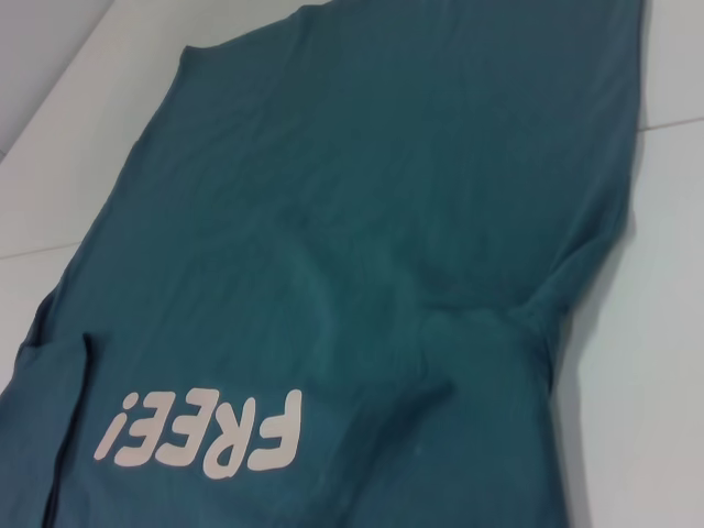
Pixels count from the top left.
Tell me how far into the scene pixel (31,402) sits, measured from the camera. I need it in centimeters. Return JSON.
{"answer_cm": 55.3}
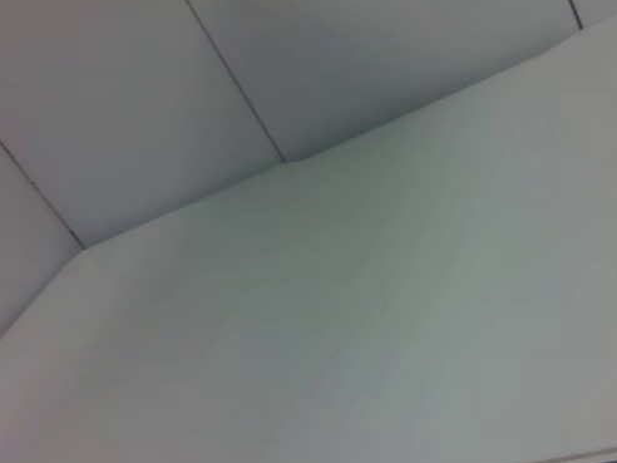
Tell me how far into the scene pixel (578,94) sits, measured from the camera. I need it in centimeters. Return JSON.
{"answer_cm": 68.2}
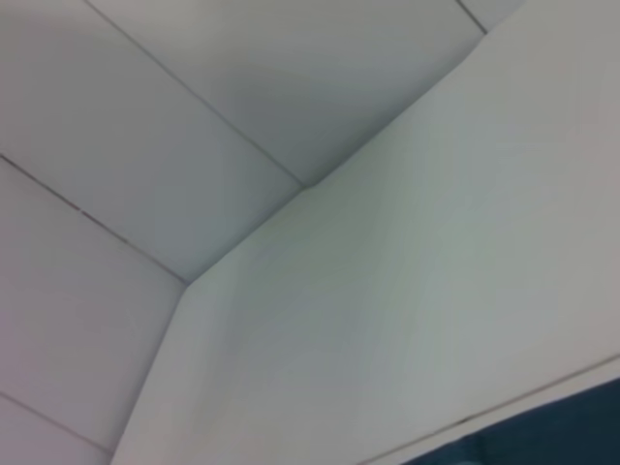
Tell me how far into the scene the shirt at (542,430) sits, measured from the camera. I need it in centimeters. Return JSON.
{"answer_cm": 37.9}
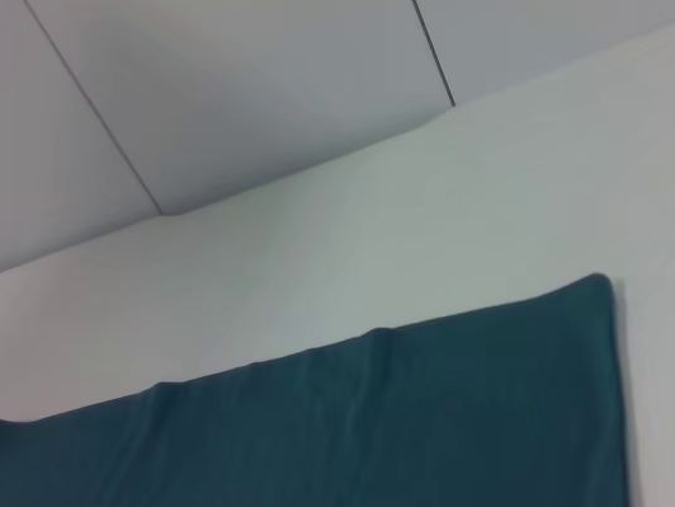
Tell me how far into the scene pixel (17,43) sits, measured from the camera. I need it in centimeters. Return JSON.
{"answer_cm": 87.4}
